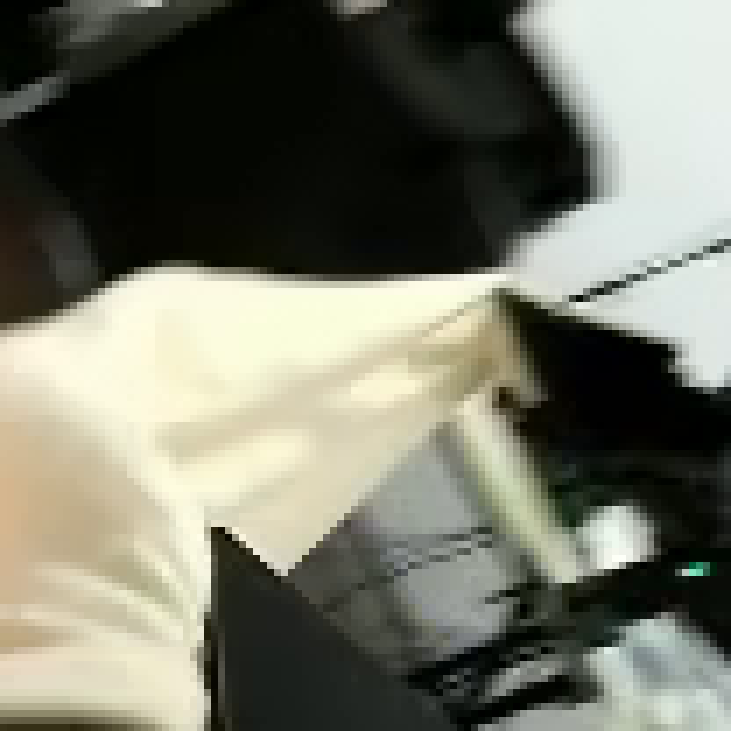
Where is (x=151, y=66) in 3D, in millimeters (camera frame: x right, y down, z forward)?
(-229, -322, 1795)

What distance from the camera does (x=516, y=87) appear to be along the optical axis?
192.0 cm

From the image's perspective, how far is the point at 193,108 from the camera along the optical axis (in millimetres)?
1798

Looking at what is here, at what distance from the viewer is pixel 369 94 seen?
1.773 m

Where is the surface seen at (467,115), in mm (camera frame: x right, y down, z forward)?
(108, -267, 1820)

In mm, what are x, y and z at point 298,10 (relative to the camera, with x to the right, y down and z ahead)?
(-70, -374, 1771)

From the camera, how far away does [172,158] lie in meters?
1.808

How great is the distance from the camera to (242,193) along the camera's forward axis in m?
1.806

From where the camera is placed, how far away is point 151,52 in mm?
1795

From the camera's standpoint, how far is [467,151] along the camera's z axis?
1782mm

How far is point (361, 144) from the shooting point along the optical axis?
178.2 centimetres

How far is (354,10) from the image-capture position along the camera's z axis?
1766 millimetres
